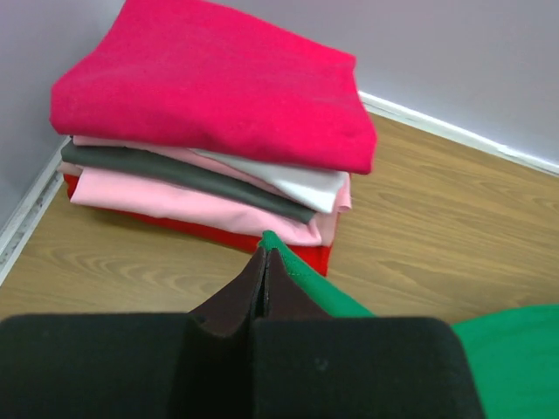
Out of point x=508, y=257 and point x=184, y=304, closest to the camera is point x=184, y=304.
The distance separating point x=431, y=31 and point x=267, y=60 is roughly 249 mm.
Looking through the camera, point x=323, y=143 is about 260 mm away.
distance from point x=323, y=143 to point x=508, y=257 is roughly 350 mm
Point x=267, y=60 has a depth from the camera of 318 mm.
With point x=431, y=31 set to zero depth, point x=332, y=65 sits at -76 mm.
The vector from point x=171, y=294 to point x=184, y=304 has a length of 16 mm.
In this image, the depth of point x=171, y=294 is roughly 331 mm.
